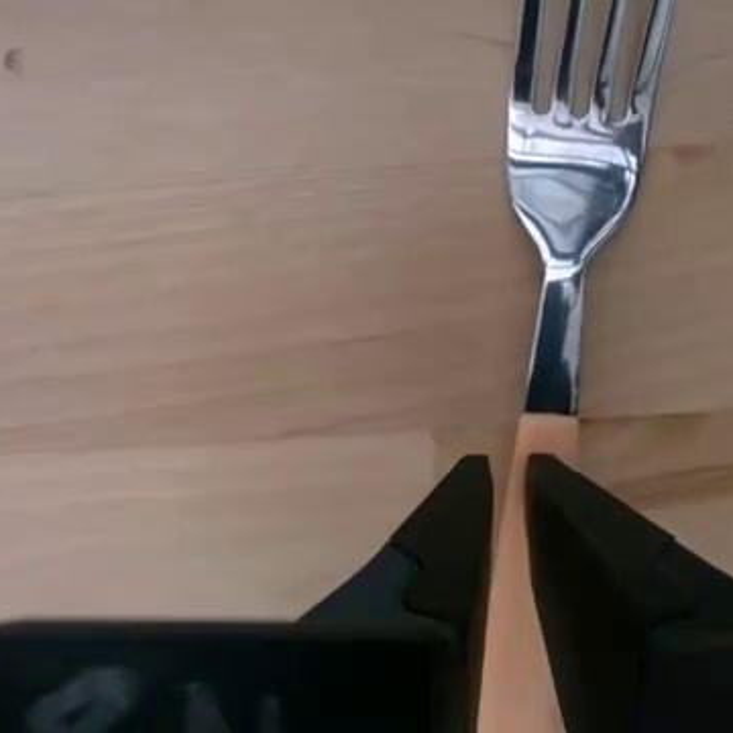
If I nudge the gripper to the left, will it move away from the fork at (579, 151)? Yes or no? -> yes
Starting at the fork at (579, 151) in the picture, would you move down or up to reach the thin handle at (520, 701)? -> down
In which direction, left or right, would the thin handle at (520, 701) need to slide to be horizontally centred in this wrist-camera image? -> left
